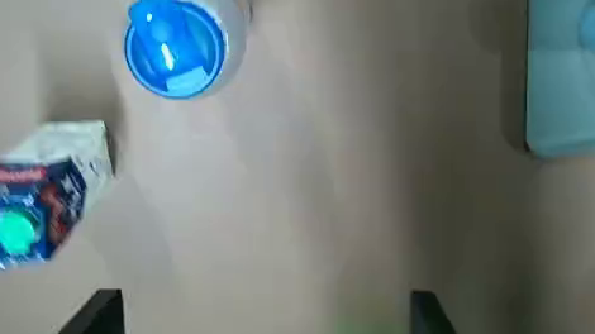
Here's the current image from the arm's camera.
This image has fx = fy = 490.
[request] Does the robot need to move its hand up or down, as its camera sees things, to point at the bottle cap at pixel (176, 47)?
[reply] up
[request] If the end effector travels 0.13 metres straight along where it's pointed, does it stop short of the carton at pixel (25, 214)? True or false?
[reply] true
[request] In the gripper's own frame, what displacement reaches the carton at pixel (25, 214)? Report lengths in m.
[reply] 0.215 to the left; 0.041 down; 0.234 forward
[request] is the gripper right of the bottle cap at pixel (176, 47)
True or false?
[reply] true
